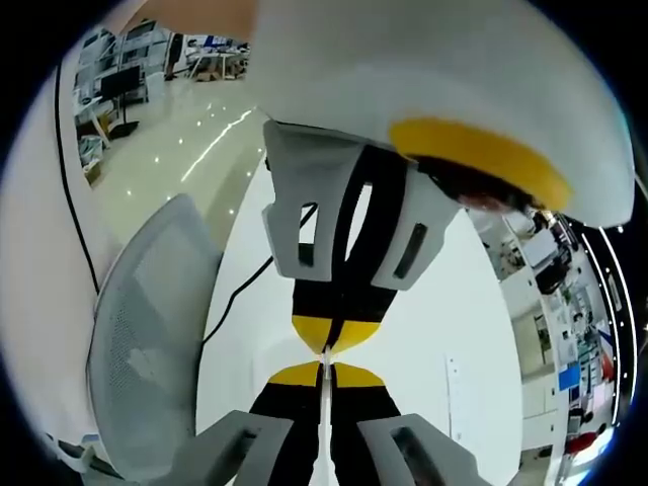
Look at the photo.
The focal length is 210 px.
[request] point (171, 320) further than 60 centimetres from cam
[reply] nope
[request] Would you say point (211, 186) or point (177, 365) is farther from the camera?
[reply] point (211, 186)
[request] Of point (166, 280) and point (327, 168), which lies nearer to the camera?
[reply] point (327, 168)
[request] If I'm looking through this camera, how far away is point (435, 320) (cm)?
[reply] 52.5 centimetres
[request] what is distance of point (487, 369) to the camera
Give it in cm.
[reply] 50.2 centimetres
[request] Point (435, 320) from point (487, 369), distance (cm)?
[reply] 32.1 centimetres
